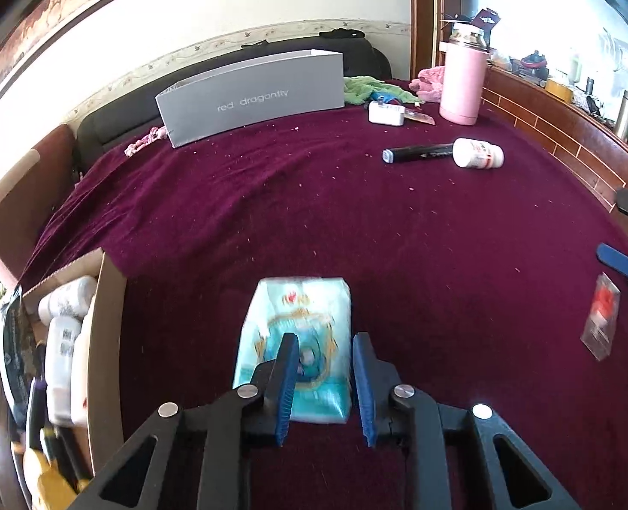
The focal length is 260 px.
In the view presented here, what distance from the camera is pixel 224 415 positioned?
0.205 feet

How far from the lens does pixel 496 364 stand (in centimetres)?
11.5

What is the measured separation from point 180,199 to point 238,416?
24.5 centimetres

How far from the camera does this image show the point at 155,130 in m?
0.395

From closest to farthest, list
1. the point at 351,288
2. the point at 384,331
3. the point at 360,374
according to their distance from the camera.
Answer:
1. the point at 360,374
2. the point at 384,331
3. the point at 351,288

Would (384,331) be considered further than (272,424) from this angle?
Yes

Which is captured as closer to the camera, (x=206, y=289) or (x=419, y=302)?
(x=419, y=302)

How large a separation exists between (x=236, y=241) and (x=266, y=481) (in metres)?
0.164

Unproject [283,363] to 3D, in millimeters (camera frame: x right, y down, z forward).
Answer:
(-12, 40, 91)

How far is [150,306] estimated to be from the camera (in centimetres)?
16.4

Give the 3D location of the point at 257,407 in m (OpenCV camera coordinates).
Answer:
(-0.018, 0.047, 0.071)

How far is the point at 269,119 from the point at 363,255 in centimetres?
29.8

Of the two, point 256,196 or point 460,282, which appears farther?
point 256,196

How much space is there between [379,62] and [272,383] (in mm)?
1588

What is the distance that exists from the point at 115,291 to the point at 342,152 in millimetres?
258

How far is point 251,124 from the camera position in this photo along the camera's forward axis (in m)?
0.361

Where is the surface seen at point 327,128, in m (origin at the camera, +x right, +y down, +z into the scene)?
(0.016, -0.173, 0.327)

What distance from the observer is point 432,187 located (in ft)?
0.737

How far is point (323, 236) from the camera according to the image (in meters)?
0.192

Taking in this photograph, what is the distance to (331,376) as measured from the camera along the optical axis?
0.343 feet

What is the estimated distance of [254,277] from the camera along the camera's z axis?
173 millimetres

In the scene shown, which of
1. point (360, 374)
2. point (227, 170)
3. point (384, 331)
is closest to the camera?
point (360, 374)

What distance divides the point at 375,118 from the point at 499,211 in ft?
0.708
